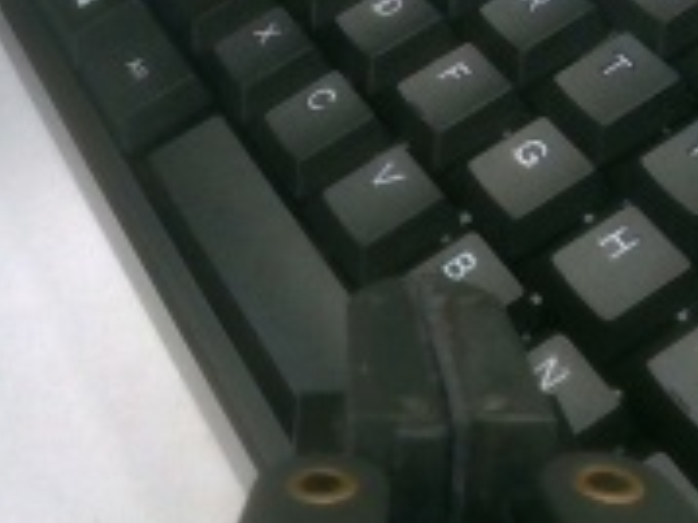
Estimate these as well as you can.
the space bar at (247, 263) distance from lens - 0.12 m.
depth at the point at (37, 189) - 0.16 m.
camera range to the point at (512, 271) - 0.12 m.
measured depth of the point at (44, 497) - 0.13 m.
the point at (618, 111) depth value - 0.12 m.
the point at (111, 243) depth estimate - 0.15 m.
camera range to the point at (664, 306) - 0.11 m.
